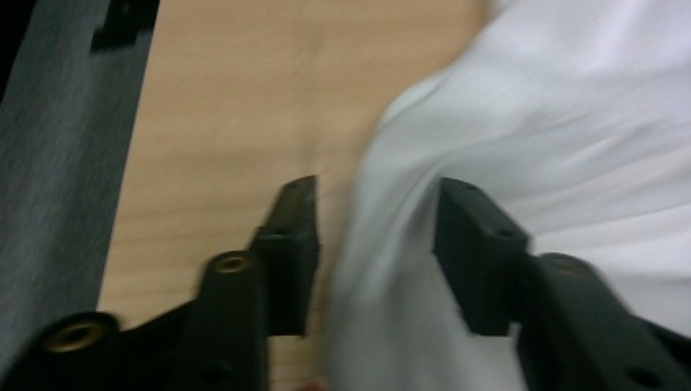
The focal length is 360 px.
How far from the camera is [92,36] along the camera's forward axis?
1.070m

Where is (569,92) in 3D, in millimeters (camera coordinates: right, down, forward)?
(77, -36, 121)

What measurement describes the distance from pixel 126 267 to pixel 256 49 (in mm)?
109

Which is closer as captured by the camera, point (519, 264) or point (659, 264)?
point (519, 264)

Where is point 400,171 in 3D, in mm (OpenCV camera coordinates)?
(17, -8, 114)

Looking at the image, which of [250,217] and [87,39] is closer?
[250,217]

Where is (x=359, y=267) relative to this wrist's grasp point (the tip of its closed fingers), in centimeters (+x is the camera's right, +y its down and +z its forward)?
(-0.6, 1.3, -1.2)

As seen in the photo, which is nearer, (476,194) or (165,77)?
(476,194)

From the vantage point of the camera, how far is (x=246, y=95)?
156 mm

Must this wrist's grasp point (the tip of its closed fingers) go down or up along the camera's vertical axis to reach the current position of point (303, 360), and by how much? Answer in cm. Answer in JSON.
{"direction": "down", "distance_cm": 4.4}

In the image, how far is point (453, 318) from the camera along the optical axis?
9.4 cm

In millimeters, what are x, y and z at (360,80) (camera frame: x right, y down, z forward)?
(6, -49, 149)

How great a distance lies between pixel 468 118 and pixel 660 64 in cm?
8.1

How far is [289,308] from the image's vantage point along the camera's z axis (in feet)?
0.253

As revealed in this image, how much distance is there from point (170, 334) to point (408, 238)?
0.065 metres

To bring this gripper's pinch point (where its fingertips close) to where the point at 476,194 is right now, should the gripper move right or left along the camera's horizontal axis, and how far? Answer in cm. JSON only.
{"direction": "right", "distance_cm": 2.4}

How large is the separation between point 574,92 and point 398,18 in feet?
0.260

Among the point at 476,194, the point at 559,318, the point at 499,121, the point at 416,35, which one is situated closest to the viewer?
the point at 559,318

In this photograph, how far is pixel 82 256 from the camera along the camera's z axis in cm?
80.9

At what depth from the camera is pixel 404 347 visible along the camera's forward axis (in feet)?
0.309

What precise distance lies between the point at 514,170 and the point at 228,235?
0.102 metres

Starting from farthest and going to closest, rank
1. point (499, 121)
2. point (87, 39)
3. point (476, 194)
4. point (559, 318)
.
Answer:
point (87, 39) > point (499, 121) > point (476, 194) > point (559, 318)

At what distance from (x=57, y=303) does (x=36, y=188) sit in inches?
12.81

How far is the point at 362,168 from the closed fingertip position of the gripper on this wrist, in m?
0.020

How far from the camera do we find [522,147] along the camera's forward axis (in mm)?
109

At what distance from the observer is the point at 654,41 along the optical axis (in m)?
0.135

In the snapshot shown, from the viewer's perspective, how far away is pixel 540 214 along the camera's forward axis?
10.3 cm
